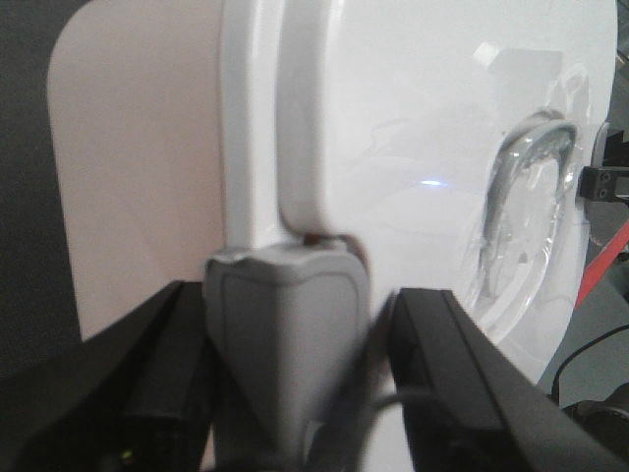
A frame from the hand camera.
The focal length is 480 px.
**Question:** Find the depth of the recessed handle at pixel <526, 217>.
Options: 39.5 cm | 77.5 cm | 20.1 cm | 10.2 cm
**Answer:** 20.1 cm

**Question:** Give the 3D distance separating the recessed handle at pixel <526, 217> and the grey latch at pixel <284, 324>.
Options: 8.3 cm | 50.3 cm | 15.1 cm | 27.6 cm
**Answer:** 15.1 cm

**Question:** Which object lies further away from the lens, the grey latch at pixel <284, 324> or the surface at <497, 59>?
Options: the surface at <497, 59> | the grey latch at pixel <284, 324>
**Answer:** the surface at <497, 59>

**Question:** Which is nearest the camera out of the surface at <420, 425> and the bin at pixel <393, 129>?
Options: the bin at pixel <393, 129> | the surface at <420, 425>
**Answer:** the surface at <420, 425>

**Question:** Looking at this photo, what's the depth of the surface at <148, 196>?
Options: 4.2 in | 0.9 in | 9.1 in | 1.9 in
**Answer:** 4.2 in

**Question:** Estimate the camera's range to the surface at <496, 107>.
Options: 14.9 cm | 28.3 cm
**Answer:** 14.9 cm

